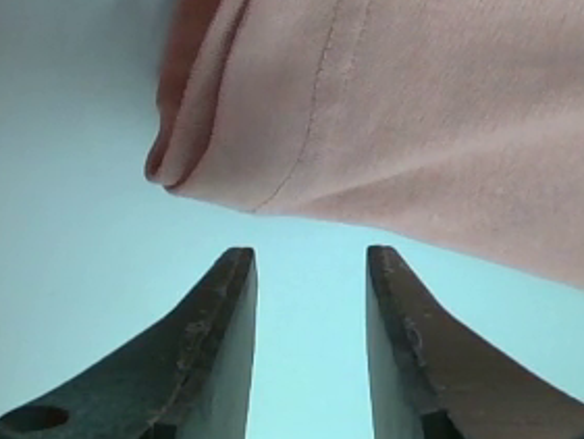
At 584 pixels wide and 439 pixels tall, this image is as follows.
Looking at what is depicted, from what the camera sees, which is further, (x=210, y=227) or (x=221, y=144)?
(x=210, y=227)

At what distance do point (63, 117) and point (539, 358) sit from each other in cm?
14.4

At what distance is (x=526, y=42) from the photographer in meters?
0.18

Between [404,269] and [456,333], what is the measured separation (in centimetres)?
3.1

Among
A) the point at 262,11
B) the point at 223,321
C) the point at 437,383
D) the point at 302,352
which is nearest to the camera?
the point at 437,383

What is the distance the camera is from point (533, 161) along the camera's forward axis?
19.5 cm

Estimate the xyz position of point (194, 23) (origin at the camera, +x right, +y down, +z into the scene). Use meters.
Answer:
(-0.020, -0.039, 0.161)

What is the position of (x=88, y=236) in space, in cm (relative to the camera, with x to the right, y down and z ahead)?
(-4.6, 0.3, 18.4)

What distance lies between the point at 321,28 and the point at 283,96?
0.02 metres

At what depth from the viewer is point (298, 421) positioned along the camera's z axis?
22.1 centimetres

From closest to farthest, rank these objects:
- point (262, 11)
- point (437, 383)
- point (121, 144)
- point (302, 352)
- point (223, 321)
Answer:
point (437, 383), point (223, 321), point (262, 11), point (121, 144), point (302, 352)

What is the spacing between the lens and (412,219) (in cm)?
19.3

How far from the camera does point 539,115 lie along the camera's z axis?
183mm

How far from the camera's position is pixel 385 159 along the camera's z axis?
175 mm

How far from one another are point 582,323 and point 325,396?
0.245 ft

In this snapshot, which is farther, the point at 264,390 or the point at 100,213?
the point at 264,390

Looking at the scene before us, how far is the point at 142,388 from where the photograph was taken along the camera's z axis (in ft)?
0.28

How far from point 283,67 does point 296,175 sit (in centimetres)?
2.3

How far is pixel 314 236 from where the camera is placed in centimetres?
19.6

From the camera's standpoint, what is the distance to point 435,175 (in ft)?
0.62

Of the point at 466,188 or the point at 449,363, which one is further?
the point at 466,188

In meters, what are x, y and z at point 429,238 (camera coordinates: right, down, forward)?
(0.033, 0.004, 0.197)
